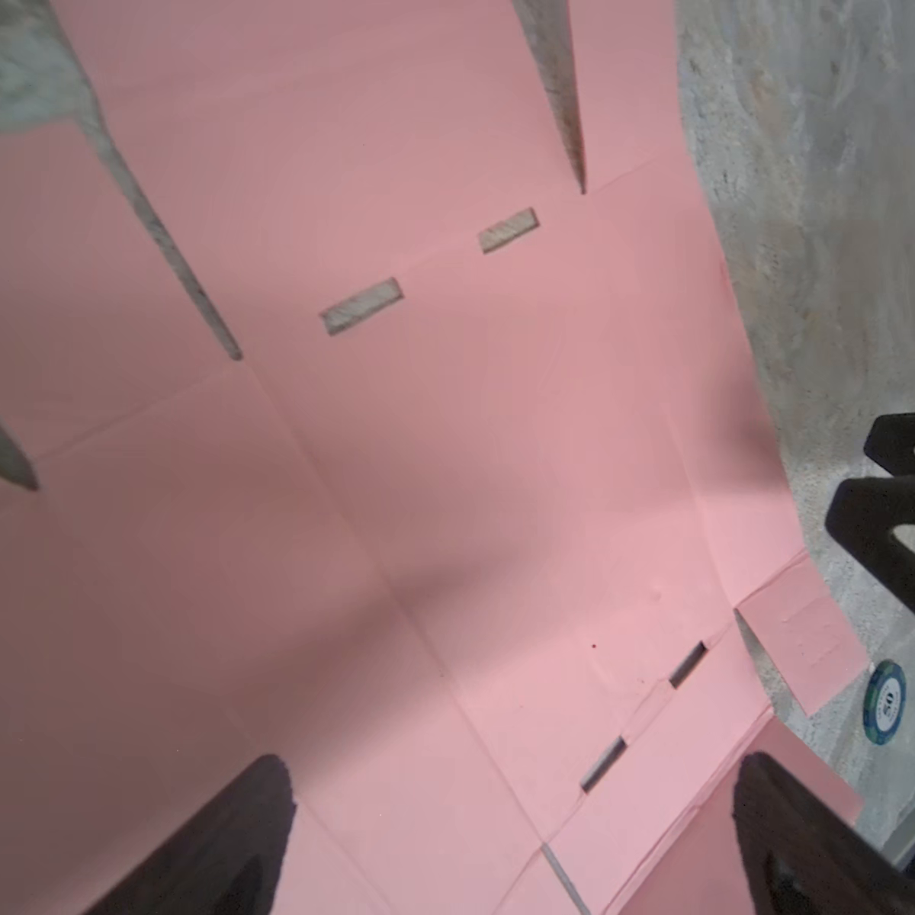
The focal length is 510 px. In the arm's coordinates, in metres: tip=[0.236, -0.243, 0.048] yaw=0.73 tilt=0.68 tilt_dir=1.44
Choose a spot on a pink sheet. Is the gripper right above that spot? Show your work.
Pink sheet: at (793, 614)
Spot straight below the gripper: (417, 694)
Offset right in the image ≈ 0.165 m
Offset up in the image ≈ -0.006 m (measured in the arm's xy plane; from this camera angle, the point appears above the landing spot)
Image right, in the arm's axes = (cos(yaw), sin(yaw)) = (cos(0.73), sin(0.73)) = (0.745, 0.667)
Image up, in the arm's axes = (-sin(yaw), cos(yaw)) = (-0.667, 0.745)
Move = offset right · image right + offset up · image up = 0.165 · (0.745, 0.667) + (-0.006) · (-0.667, 0.745) = (0.127, 0.106) m
Target = tip + move = (0.236, -0.243) + (0.127, 0.106) = (0.363, -0.137) m
Distance to move = √(0.127² + 0.106²) = 0.165 m
Lined up (within 0.02 m)? 0.165 ≥ 0.02, so no
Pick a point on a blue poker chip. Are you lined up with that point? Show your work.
Blue poker chip: at (884, 700)
Spot straight below the gripper: (417, 694)
Offset right in the image ≈ 0.256 m
Offset up in the image ≈ -0.062 m
Image right, in the arm's axes = (cos(yaw), sin(yaw)) = (cos(0.73), sin(0.73)) = (0.745, 0.667)
Image up, in the arm's axes = (-sin(yaw), cos(yaw)) = (-0.667, 0.745)
Move = offset right · image right + offset up · image up = 0.256 · (0.745, 0.667) + (-0.062) · (-0.667, 0.745) = (0.232, 0.125) m
Target = tip + move = (0.236, -0.243) + (0.232, 0.125) = (0.468, -0.118) m
Distance to move = √(0.232² + 0.125²) = 0.264 m
Lined up (within 0.02 m)? 0.264 ≥ 0.02, so no
